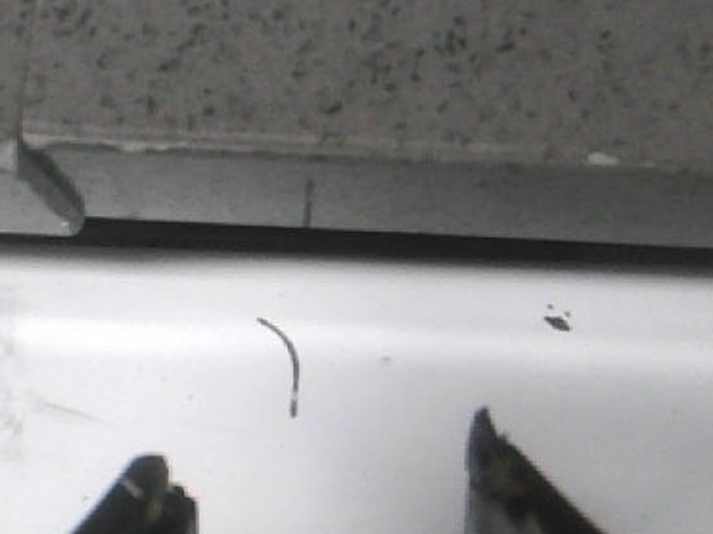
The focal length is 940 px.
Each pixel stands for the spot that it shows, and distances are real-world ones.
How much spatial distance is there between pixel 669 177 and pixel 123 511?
0.110 m

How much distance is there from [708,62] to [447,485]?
12.2cm

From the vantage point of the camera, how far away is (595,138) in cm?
16.1

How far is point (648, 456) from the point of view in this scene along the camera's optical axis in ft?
0.790

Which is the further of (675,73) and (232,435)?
(232,435)

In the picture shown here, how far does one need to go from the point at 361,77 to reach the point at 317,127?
12mm

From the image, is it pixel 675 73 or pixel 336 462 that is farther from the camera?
pixel 336 462

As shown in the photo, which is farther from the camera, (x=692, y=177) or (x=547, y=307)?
(x=547, y=307)

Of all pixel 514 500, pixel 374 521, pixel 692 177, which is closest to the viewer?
pixel 514 500

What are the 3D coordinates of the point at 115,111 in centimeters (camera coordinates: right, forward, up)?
(-4.2, 16.2, 2.7)

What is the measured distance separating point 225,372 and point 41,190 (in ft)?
0.288

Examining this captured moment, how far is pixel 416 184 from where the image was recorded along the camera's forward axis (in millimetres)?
173

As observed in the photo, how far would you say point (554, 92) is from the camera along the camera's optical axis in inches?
6.42

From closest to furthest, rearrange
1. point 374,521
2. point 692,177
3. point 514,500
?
point 514,500
point 692,177
point 374,521

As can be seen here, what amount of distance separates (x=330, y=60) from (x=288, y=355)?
10.2cm

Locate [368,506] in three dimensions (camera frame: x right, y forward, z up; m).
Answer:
(0.003, 0.237, -0.060)

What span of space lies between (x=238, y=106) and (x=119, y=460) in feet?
0.381

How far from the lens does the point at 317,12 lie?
16.7 centimetres

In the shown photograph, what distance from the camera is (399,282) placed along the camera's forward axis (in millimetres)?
252

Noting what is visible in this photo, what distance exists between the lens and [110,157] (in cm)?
16.6

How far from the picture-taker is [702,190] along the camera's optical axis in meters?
0.168

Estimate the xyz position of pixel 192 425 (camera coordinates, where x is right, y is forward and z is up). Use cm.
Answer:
(-4.2, 24.2, -4.1)

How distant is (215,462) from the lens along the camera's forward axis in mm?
239
